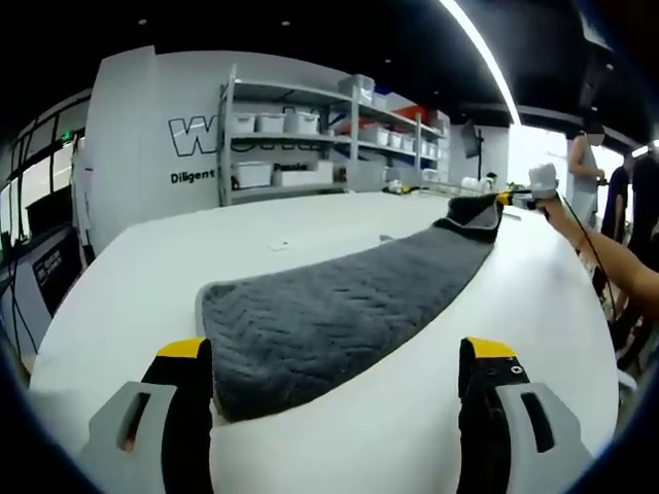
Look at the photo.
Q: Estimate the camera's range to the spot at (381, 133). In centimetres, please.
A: Estimated at 280.0 cm.
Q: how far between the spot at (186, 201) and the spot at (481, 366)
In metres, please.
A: Somewhere around 2.686 m.
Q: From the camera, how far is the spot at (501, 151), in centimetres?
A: Roughly 403.2 cm.
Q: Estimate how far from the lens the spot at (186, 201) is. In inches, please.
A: About 80.4 in.
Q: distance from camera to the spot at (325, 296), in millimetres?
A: 224 mm from the camera.
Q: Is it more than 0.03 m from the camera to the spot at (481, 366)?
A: yes
